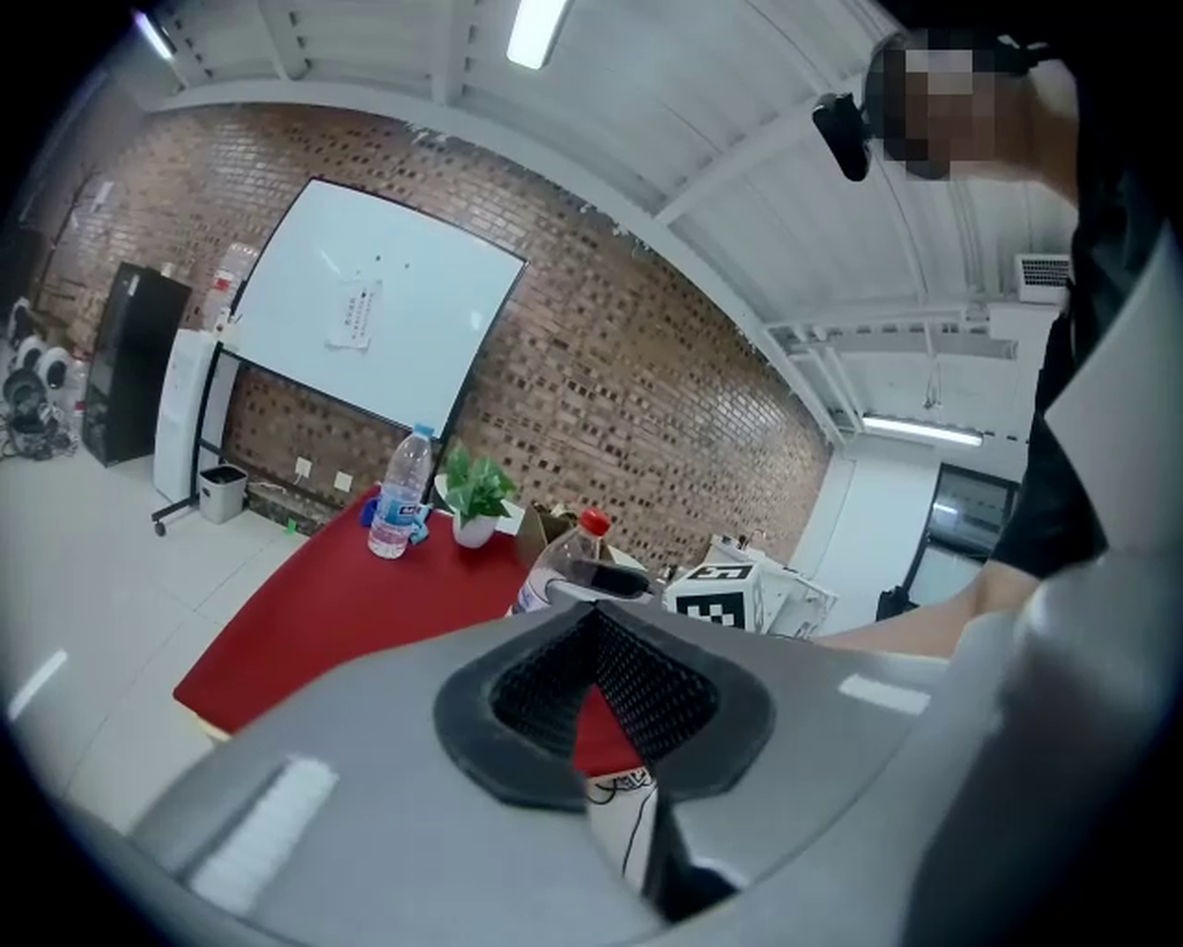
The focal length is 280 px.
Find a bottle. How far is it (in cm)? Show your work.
Position in the image: (577, 548)
Endpoints: (542, 553), (583, 579)
Apparent size = √((583 - 542)² + (579 - 553)²) = 49 px
True size ≈ 5.0 cm
Depth = focal length · true size / apparent size = 280 · 5.0 / 49 = 28.6 cm
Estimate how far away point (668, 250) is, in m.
1.657
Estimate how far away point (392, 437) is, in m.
1.289
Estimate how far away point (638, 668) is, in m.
0.077
